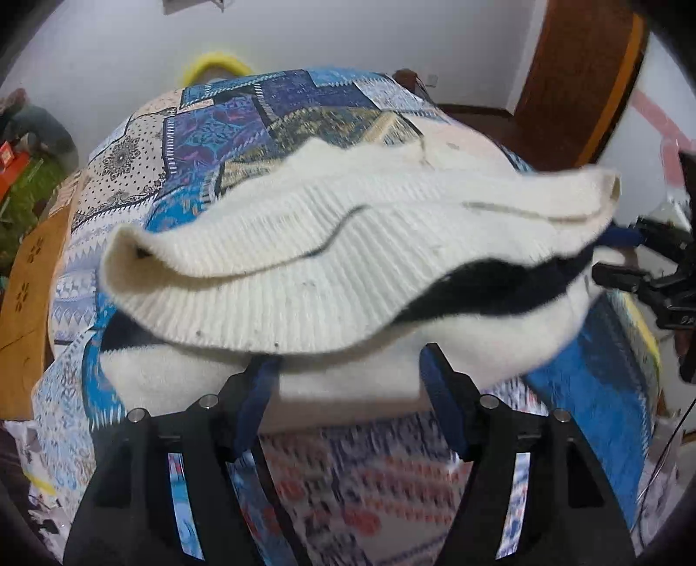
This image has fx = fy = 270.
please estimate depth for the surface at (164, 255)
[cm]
roughly 9.6 centimetres
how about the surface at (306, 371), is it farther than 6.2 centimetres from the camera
yes
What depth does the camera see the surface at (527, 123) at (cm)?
roughly 148.7 centimetres
